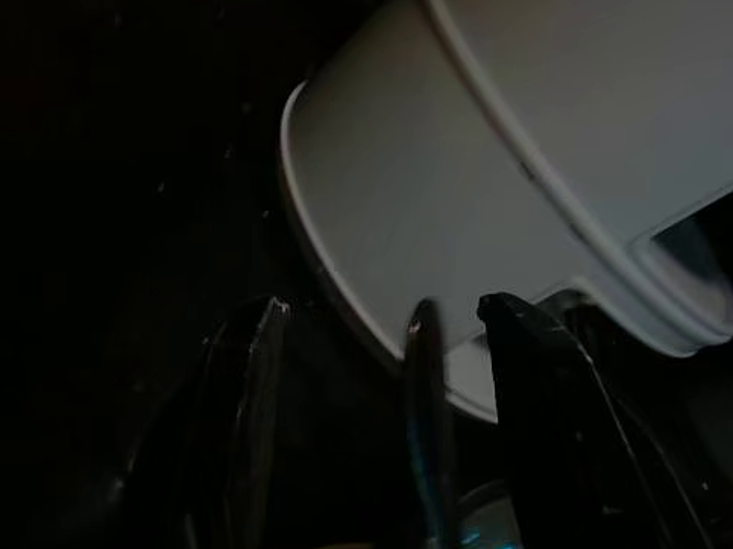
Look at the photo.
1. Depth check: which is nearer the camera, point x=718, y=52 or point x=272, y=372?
Point x=272, y=372.
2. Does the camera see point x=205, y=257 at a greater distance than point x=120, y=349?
Yes.
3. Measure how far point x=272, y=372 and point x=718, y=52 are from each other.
16.5 centimetres.
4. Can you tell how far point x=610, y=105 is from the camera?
19.8 centimetres.
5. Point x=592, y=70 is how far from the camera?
19.9 centimetres.
